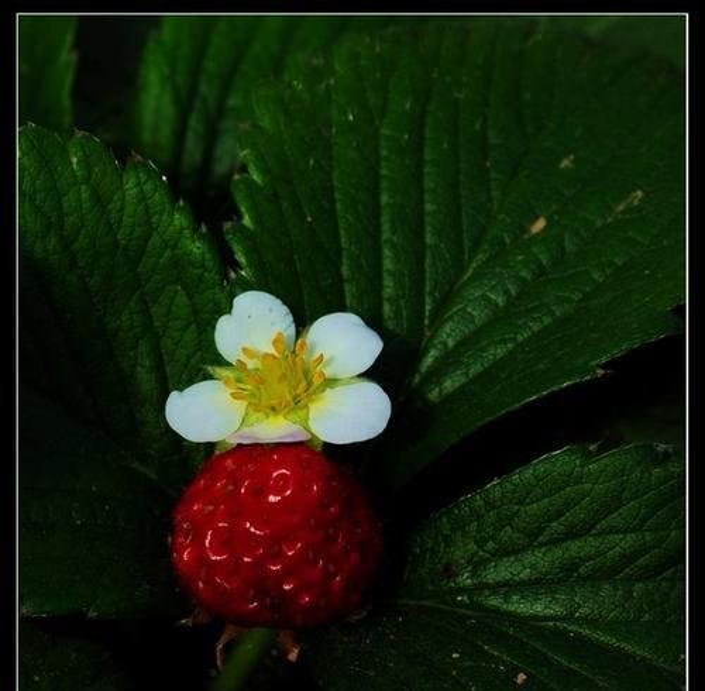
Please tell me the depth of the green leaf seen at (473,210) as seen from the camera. 13.4cm
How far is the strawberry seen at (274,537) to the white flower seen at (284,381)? 1.0cm
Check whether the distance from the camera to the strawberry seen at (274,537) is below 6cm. no
